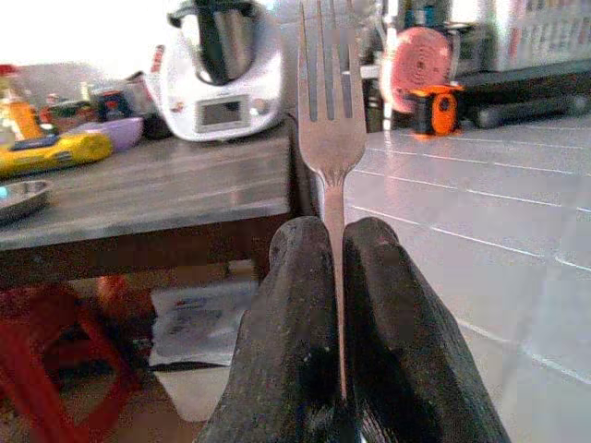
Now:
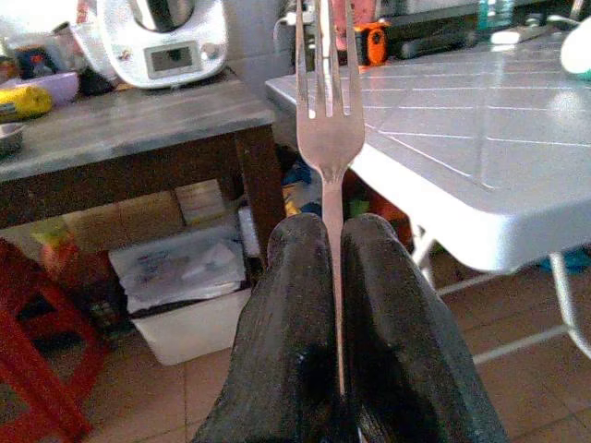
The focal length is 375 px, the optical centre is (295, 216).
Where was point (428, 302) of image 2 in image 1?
on the gripper
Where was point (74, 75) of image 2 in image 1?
[140, 120]
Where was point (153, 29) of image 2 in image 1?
[209, 81]
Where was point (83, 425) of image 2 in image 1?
out of view
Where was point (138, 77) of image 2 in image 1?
[187, 131]
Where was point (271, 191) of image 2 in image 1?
hidden
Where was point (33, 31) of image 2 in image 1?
[115, 79]
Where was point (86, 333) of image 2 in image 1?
[119, 365]
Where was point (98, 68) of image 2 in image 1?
[161, 115]
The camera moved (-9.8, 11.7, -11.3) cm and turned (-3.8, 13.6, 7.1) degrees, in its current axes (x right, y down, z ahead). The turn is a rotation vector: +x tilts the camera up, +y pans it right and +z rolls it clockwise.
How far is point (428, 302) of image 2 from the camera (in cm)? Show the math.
Match in image 1: it moves with the camera, so can't triangulate
Estimated depth: about 6.4 cm
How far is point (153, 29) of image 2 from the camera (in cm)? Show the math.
Match in image 1: (209, 81)
Lens distortion: small
With the camera's turn undone = (209, 81) rotated by (3.8, -13.6, -7.1) degrees = (84, 57)
Shift in x = 84 - 153 = -69 px
Pixels from centre = 84 - 295 = -211 px
Depth = (focal length * move right - pixels from centre * move ahead) / shift = (375 * (-9.8) - (-211) * (-11.3)) / (-69) = (-3675 - 2384.3) / (-69) = -6059.3 / (-69) = 87.8 cm
